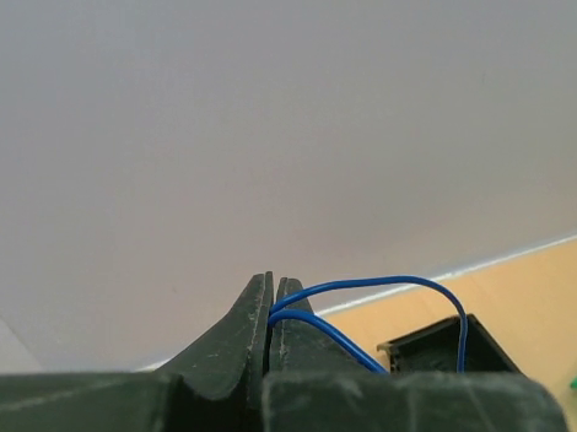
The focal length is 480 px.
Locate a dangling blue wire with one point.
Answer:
[377, 281]

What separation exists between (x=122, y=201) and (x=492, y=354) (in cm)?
47.4

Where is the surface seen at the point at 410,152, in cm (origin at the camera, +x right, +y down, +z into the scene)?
(15.5, -8.0, 61.1)

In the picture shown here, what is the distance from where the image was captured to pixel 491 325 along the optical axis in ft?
2.22

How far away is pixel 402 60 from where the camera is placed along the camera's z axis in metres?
0.53

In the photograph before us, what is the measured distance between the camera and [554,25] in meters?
0.55

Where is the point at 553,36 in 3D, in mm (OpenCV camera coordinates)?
(311, -211, 562)

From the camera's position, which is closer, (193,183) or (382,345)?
(193,183)

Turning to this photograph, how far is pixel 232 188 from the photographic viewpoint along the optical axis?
0.58 m

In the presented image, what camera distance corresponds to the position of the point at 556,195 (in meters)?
0.72

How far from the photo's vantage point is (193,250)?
2.021 ft

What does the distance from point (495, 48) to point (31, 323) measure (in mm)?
664

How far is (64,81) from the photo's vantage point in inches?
18.03

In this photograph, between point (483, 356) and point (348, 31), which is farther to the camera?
point (483, 356)

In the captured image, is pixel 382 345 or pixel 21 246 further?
pixel 382 345

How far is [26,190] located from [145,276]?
0.584ft

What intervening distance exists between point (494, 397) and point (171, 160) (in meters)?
0.53

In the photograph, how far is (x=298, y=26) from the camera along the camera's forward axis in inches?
19.08
